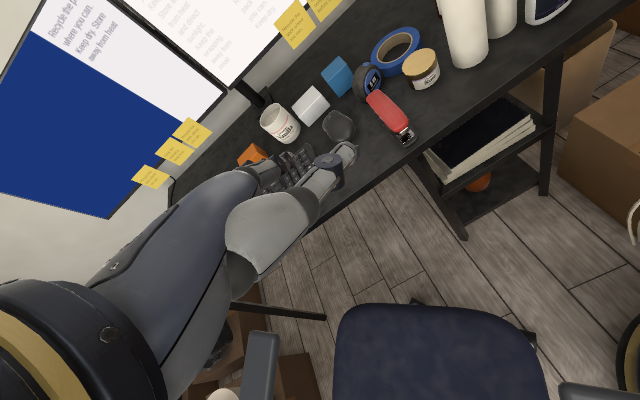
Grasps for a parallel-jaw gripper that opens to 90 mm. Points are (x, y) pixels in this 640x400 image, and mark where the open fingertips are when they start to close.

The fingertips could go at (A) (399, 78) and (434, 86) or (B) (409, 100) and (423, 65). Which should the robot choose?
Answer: A

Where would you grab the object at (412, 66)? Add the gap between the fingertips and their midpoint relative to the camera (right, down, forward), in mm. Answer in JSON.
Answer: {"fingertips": [[399, 80], [436, 84]], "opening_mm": 84, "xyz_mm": [195, -237, 522]}

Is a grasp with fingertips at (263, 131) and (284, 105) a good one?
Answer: Yes

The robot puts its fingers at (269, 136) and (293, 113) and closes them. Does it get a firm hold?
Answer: Yes

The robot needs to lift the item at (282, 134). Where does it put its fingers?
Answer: [[270, 137], [291, 111]]

